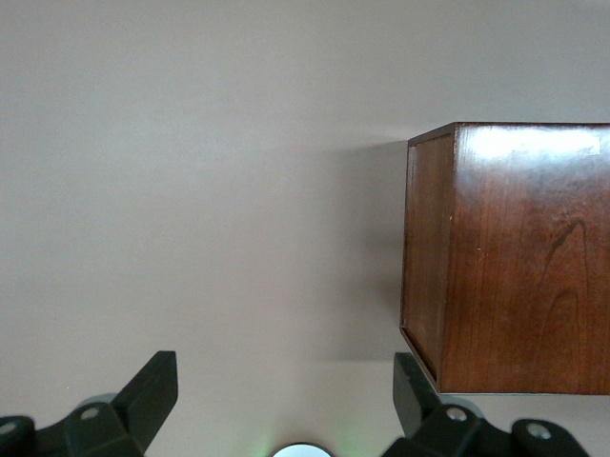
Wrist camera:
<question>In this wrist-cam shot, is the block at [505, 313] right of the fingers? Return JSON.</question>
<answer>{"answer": true}</answer>
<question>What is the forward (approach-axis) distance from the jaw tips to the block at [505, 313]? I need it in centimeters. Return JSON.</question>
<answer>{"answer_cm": 29.1}</answer>
